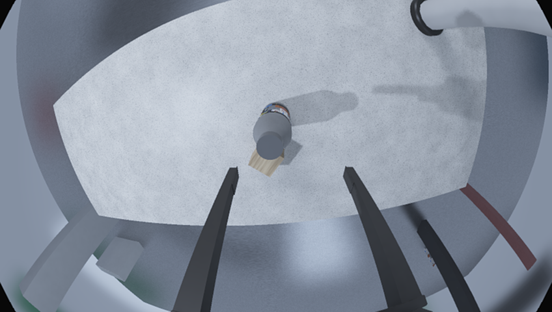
Please report the distance between the lens and the cube near <264, 164>.
33.8 centimetres
If I'm looking through this camera, how far away is the bottle near <271, 126>?
22.3 centimetres
Given the point at <232, 240> and the point at <329, 57>, return the one closer to the camera.
the point at <329, 57>
So how far away from us is the point at <226, 75> in this picture?
31.7 centimetres
What's the range from the camera to the point at <332, 245>?
146.3 centimetres
